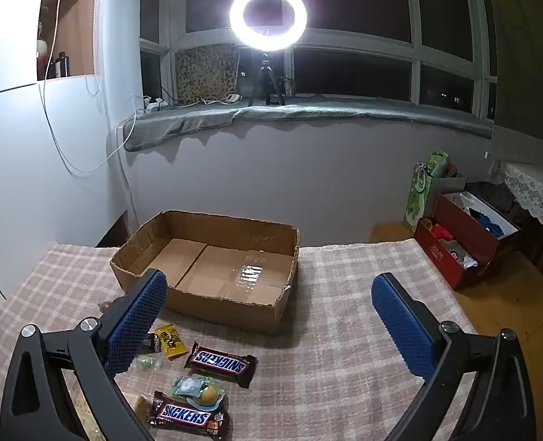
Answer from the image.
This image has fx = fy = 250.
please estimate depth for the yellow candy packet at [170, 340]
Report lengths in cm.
26.9 cm.

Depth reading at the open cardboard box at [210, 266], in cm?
40.0 cm.

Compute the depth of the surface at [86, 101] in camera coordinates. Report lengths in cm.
53.7 cm.

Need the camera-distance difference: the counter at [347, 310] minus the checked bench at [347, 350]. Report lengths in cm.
5.6 cm.

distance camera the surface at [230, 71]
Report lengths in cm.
120.1 cm.

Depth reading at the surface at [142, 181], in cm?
80.3 cm.

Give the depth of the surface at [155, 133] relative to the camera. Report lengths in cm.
71.5 cm.

